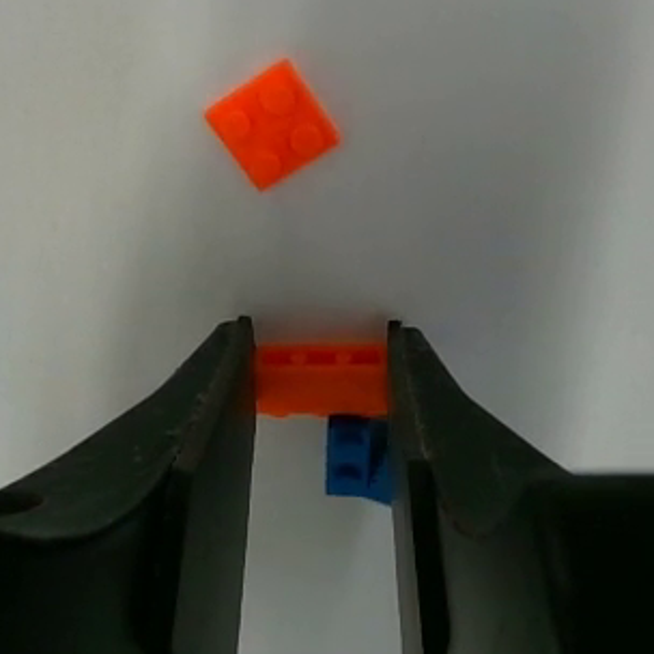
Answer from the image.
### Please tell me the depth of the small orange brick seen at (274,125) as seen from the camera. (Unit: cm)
13.4cm

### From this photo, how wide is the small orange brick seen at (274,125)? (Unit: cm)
1.6cm

